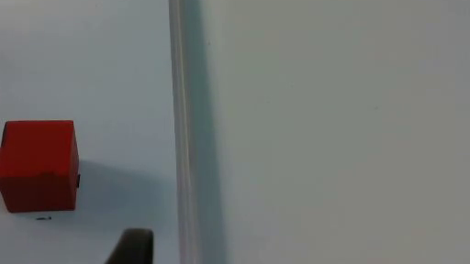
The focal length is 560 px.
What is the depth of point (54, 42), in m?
0.544
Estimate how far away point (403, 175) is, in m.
0.457
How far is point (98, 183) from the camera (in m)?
0.437
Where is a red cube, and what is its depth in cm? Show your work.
Location: (36, 174)
Opposite edges: (37, 121), (37, 210)
Size in pixels = 210 - 121 = 89 px
True size ~ 6.5 cm
Distance = focal length * true size / size in pixels = 560 * 6.5 / 89 = 40.9 cm
